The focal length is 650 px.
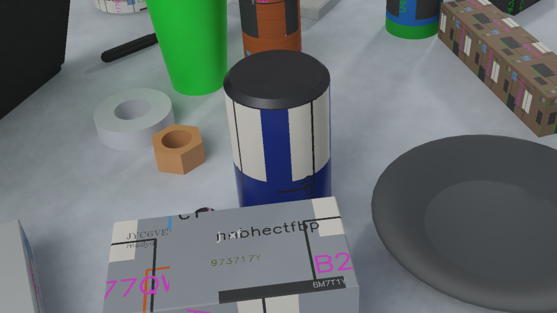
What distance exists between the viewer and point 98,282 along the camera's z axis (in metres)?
0.432

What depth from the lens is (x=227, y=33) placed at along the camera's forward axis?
69.9cm

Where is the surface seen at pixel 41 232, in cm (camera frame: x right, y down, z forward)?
(-17.4, 5.6, 47.4)

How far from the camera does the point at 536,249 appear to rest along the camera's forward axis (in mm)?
427

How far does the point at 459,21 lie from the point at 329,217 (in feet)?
1.092

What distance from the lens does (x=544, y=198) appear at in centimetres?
46.5

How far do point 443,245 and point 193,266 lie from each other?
7.23 inches

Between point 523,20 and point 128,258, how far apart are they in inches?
20.40

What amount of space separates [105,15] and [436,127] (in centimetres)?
41.8

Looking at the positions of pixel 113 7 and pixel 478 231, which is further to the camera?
pixel 113 7

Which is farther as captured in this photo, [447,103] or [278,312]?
[447,103]

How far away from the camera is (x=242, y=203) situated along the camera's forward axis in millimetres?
441

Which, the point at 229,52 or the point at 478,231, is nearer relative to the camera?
the point at 478,231

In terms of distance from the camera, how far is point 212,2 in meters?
0.548

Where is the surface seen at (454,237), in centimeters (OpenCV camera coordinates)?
(12.0, 5.5, 44.0)

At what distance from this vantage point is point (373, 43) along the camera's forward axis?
26.15 inches

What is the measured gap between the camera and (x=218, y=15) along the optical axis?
563mm
